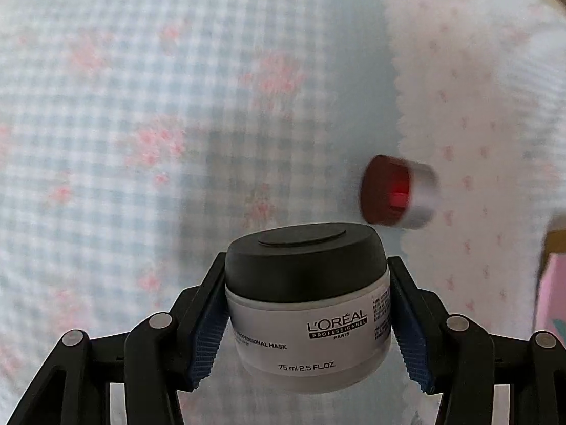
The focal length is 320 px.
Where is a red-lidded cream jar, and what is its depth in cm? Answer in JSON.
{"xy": [398, 197], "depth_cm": 19.9}
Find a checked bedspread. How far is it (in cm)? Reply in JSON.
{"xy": [116, 83], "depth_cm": 18.7}
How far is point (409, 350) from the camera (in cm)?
7.7
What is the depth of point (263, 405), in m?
0.183
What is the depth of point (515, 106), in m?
0.285
